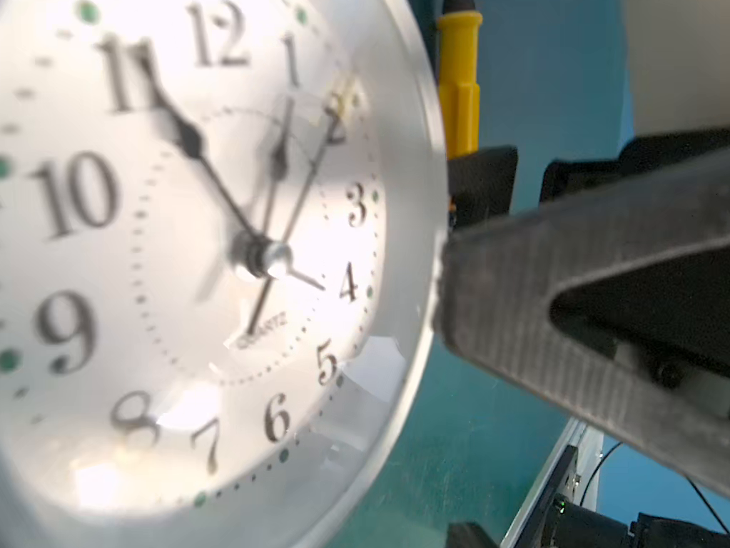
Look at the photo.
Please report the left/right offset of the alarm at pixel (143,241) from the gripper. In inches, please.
left by 0.9 in

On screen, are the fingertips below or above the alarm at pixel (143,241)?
below

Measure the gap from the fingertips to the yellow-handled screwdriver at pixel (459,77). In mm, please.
166 mm

